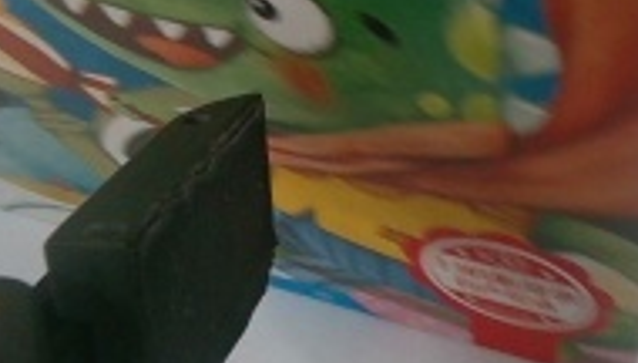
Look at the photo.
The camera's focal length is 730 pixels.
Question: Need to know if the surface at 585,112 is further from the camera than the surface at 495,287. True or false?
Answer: False.

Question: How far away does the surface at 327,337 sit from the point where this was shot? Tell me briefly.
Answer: It's 0.163 meters away.

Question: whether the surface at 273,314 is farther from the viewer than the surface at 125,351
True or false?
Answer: True.

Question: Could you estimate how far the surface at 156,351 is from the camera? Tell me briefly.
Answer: It's about 0.069 meters away.

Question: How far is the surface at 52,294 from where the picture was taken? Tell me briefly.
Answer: Close to 0.069 meters.

